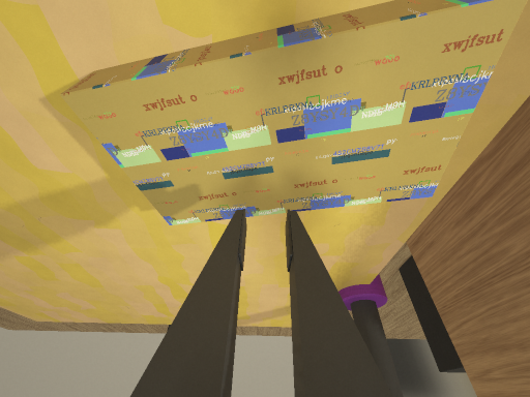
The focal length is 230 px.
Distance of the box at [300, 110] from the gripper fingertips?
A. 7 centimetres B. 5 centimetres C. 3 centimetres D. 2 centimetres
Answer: A
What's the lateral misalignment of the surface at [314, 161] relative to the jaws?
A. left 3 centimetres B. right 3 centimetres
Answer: B
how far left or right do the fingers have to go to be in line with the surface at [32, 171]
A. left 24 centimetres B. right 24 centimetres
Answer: A
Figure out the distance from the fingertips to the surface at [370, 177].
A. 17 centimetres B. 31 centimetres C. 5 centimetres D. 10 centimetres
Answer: D
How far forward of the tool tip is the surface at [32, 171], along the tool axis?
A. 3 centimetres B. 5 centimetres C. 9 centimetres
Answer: C
